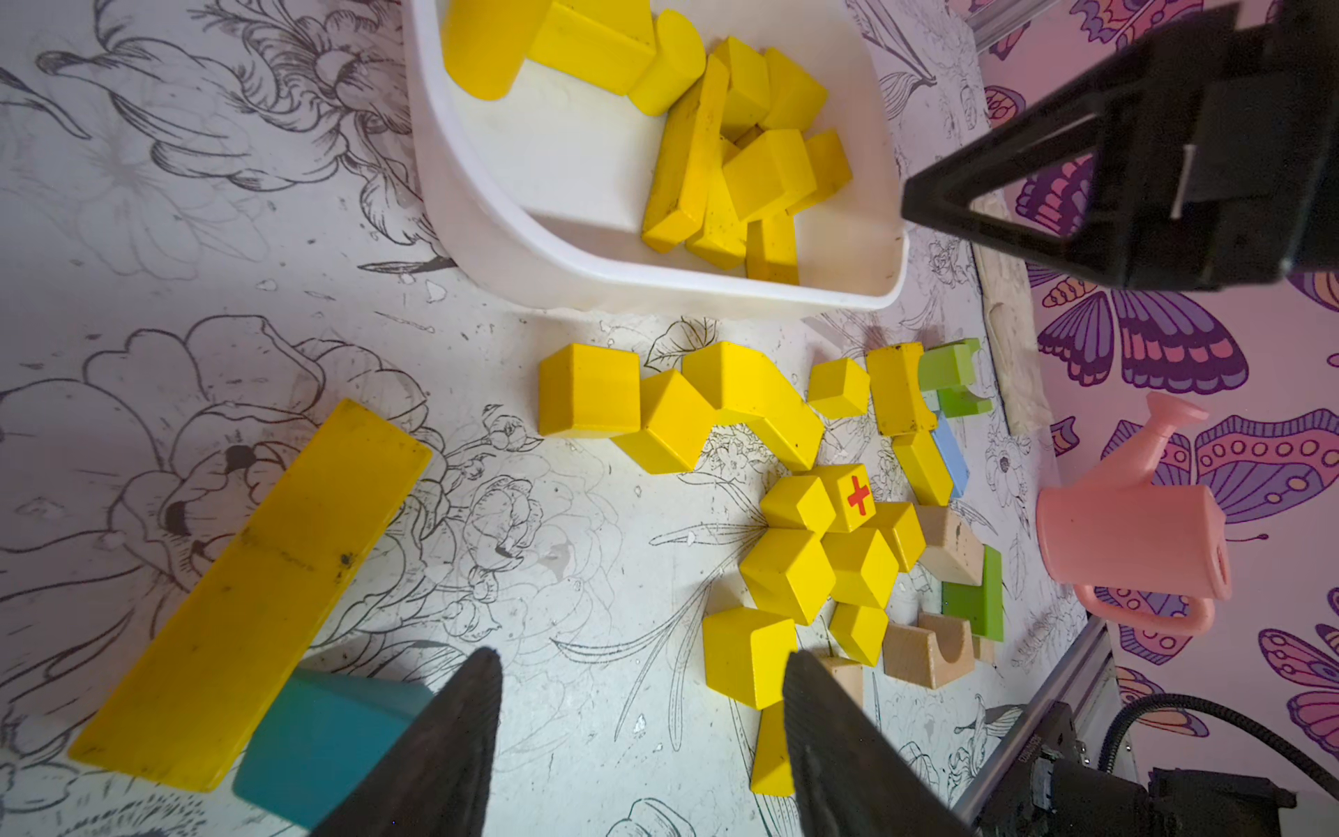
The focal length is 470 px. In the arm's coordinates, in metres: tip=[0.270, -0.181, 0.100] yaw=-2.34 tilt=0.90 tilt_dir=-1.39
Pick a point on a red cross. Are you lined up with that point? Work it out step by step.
Red cross: pixel (855, 497)
Spot straight below the gripper: (495, 611)
Offset right in the picture ~ 0.182 m
Offset up in the picture ~ 0.042 m
Picture right, in the arm's axes = (cos(yaw), sin(yaw)) = (cos(-2.34), sin(-2.34)) = (-0.696, -0.718)
Picture up, in the arm's axes = (-sin(yaw), cos(yaw)) = (0.718, -0.696)
Move = offset right * picture right + offset up * picture up = 0.182 * (-0.696, -0.718) + 0.042 * (0.718, -0.696) = (-0.097, -0.160) m
New position = tip + move = (0.270, -0.181) + (-0.097, -0.160) = (0.173, -0.341) m
Distance to move = sqrt((-0.097)**2 + (-0.160)**2) = 0.187 m
Lined up (within 0.02 m)? 0.187 >= 0.02, so no
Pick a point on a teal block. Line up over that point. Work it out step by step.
Teal block: pixel (319, 739)
Spot straight below the gripper: (495, 611)
Offset right in the picture ~ -0.049 m
Offset up in the picture ~ -0.024 m
Picture right, in the arm's axes = (cos(yaw), sin(yaw)) = (cos(-2.34), sin(-2.34)) = (-0.696, -0.718)
Picture up, in the arm's axes = (-sin(yaw), cos(yaw)) = (0.718, -0.696)
Move = offset right * picture right + offset up * picture up = -0.049 * (-0.696, -0.718) + (-0.024) * (0.718, -0.696) = (0.017, 0.052) m
New position = tip + move = (0.270, -0.181) + (0.017, 0.052) = (0.287, -0.129) m
Distance to move = sqrt(0.017**2 + 0.052**2) = 0.055 m
Already lined up (within 0.02 m)? 0.055 >= 0.02, so no
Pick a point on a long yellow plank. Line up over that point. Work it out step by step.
Long yellow plank: pixel (254, 594)
Spot straight below the gripper: (495, 611)
Offset right in the picture ~ -0.068 m
Offset up in the picture ~ 0.012 m
Picture right, in the arm's axes = (cos(yaw), sin(yaw)) = (cos(-2.34), sin(-2.34)) = (-0.696, -0.718)
Picture up, in the arm's axes = (-sin(yaw), cos(yaw)) = (0.718, -0.696)
Move = offset right * picture right + offset up * picture up = -0.068 * (-0.696, -0.718) + 0.012 * (0.718, -0.696) = (0.056, 0.040) m
New position = tip + move = (0.270, -0.181) + (0.056, 0.040) = (0.326, -0.141) m
Distance to move = sqrt(0.056**2 + 0.040**2) = 0.069 m
Already lined up (within 0.02 m)? 0.069 >= 0.02, so no
